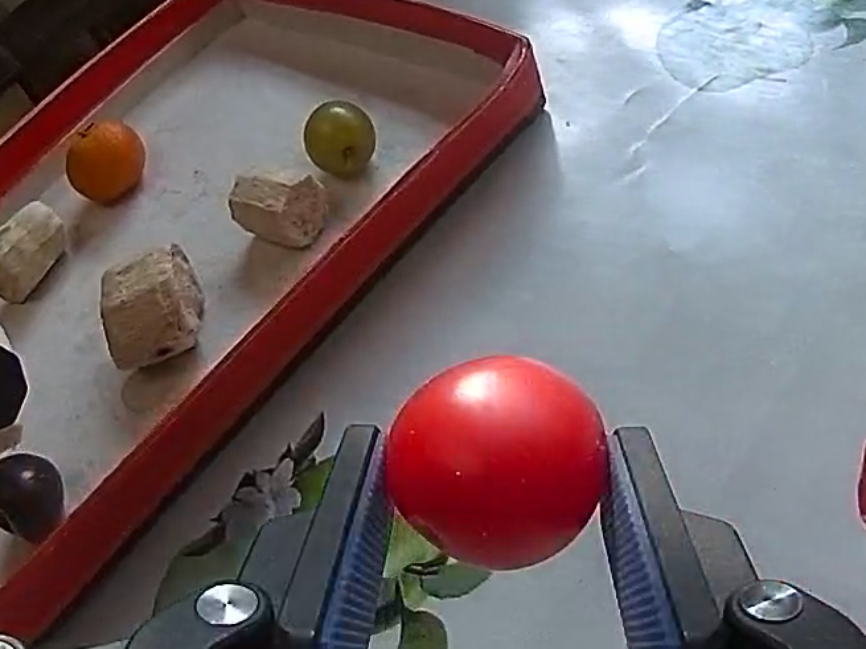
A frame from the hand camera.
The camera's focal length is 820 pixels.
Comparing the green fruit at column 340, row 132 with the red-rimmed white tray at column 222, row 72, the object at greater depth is the red-rimmed white tray.
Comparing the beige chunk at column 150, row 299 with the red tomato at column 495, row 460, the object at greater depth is the beige chunk.
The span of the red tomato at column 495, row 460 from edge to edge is 3.1 cm.
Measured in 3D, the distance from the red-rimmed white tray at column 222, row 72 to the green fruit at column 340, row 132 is 12.5 cm.
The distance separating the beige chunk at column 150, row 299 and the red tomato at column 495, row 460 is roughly 16.5 cm.
